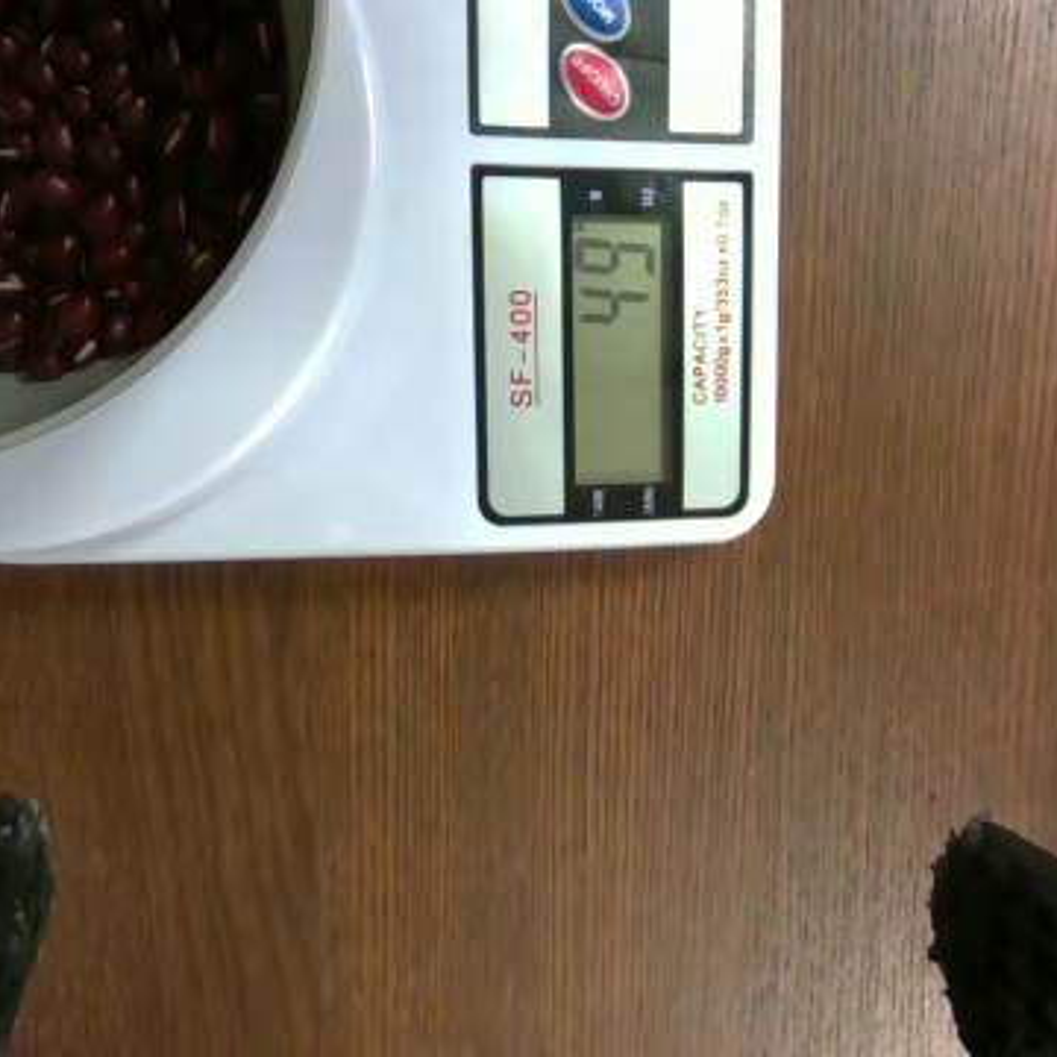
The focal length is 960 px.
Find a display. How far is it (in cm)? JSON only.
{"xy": [620, 430], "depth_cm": 19.2}
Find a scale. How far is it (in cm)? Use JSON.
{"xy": [465, 380], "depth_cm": 18.5}
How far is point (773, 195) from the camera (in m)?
0.191
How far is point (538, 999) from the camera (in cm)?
22.6
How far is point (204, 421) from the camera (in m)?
0.166
